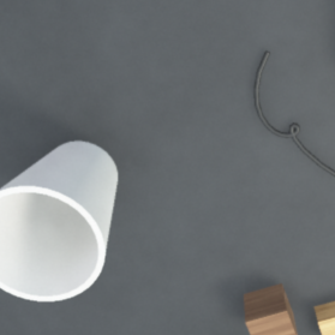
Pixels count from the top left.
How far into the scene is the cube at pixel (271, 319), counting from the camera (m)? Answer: 0.350 metres
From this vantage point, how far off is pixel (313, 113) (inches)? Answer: 12.4 inches
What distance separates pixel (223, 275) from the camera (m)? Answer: 0.377 metres
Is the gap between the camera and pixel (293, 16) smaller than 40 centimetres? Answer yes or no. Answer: yes
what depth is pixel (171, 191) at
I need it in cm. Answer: 35.1 centimetres
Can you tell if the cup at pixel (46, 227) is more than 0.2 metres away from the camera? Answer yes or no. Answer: yes
